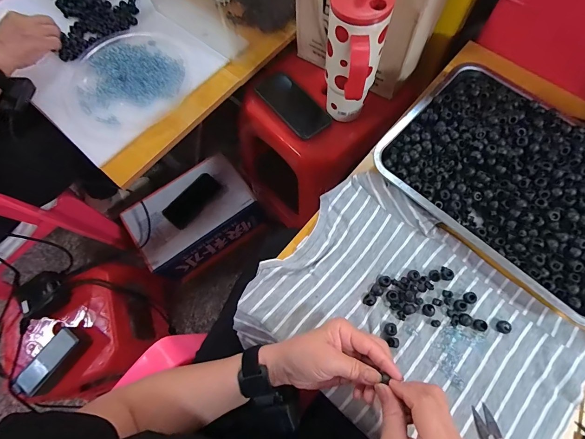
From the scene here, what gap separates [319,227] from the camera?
0.44 metres

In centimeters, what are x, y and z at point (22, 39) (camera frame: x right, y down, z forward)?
(-46.9, -31.3, 53.7)

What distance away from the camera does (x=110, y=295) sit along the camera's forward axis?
2.243 feet

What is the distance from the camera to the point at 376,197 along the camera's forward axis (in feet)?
1.47

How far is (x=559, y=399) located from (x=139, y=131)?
730 millimetres

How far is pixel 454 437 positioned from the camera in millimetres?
259

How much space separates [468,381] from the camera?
36.7 centimetres

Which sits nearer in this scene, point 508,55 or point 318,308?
point 318,308

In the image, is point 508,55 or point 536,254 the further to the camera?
point 508,55

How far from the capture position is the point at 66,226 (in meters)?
0.75

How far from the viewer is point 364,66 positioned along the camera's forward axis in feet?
1.38

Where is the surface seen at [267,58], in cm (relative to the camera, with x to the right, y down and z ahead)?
(-5.1, -32.5, 62.1)

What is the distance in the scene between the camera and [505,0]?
472 millimetres

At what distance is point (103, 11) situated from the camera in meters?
0.63

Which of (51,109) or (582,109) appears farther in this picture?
(51,109)

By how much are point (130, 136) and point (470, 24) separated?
0.68m

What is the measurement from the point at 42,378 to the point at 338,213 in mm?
647

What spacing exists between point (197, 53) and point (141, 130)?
0.622ft

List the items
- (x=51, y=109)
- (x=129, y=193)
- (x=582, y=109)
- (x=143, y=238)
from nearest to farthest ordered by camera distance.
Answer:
(x=582, y=109) → (x=51, y=109) → (x=143, y=238) → (x=129, y=193)

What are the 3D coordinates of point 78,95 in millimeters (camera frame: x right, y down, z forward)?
(-401, -231, 578)

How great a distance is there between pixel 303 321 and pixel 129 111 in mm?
481

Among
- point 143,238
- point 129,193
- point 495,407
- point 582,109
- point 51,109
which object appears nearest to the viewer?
point 495,407

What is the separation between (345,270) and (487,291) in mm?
184
